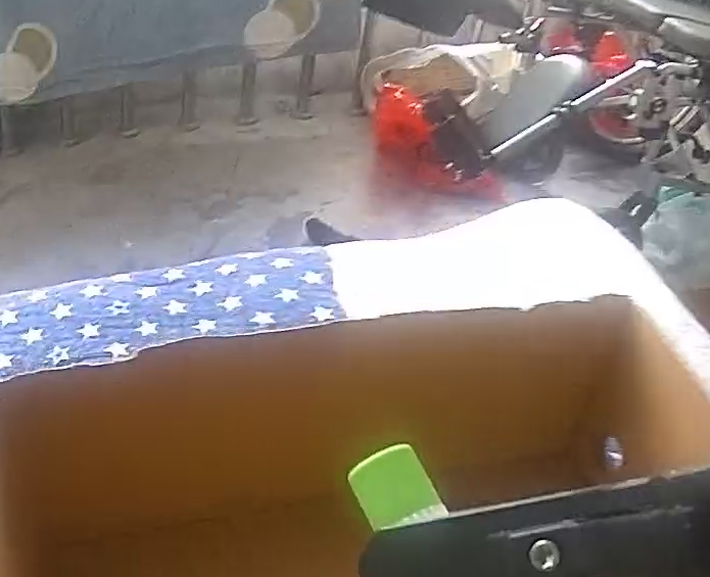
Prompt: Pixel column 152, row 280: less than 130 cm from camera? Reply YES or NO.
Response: YES

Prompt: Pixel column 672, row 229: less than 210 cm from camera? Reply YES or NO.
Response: YES

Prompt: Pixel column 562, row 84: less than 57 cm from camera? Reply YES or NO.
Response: NO

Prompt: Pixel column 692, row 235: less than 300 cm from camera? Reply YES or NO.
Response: YES

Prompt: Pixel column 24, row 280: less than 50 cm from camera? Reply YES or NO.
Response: NO

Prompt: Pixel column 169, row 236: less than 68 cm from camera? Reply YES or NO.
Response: NO

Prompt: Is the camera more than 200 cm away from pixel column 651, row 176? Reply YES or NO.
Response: NO

